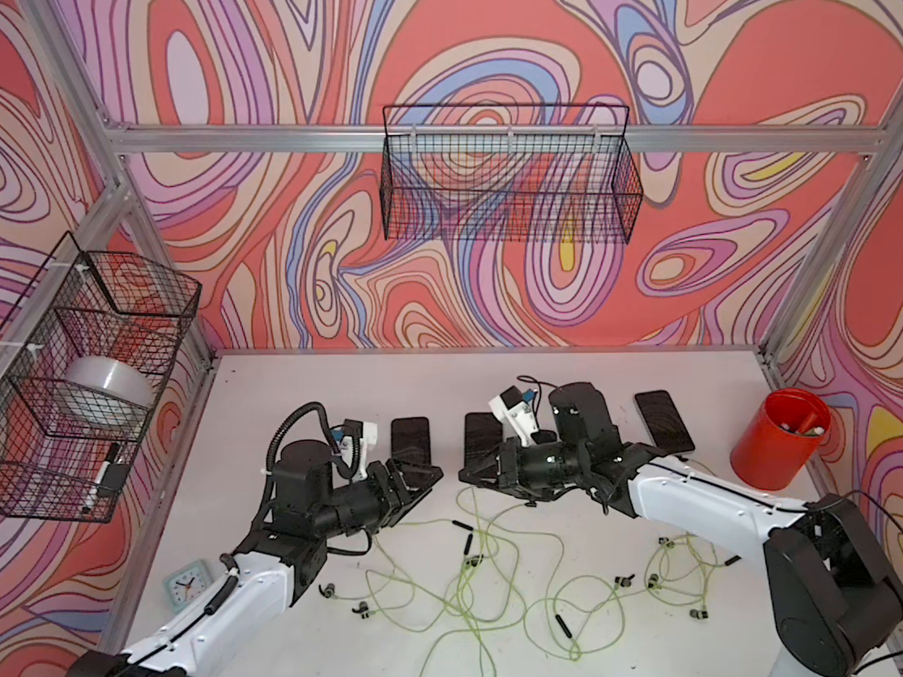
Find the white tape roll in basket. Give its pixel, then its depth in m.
(115, 376), 0.753 m
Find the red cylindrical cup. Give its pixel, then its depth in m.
(789, 426), 1.013 m
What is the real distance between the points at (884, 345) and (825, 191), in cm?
27.6
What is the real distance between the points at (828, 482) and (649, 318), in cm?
44.7
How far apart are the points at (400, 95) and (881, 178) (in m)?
0.769
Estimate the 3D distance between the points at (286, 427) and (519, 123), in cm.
61.0
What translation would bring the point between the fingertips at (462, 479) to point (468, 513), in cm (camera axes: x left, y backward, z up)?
-1.1, -14.3, -7.3
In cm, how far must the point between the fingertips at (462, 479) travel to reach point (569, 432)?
18.3
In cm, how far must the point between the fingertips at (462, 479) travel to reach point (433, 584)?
18.8
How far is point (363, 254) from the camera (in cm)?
109.4
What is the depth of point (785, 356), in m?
1.233
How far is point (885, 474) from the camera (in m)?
0.939
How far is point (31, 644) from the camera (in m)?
0.771
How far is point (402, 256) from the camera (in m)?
1.100
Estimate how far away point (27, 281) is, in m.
0.730
